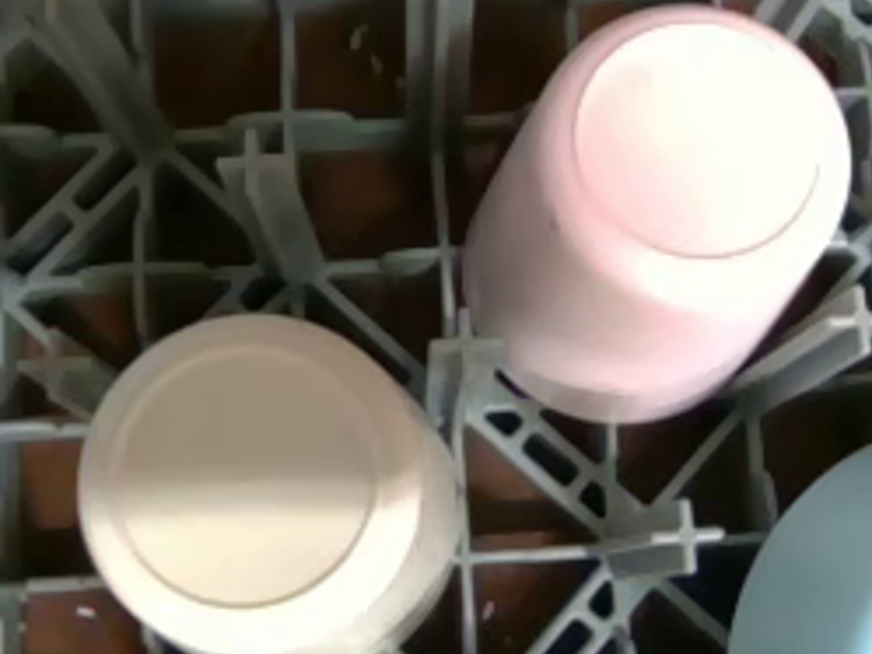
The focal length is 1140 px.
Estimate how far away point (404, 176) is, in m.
0.307
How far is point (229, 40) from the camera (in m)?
0.310
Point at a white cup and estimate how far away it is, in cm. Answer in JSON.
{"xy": [267, 501], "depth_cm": 18.8}
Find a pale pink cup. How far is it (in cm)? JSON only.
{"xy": [667, 197], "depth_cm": 20.1}
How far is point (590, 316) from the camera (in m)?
0.222
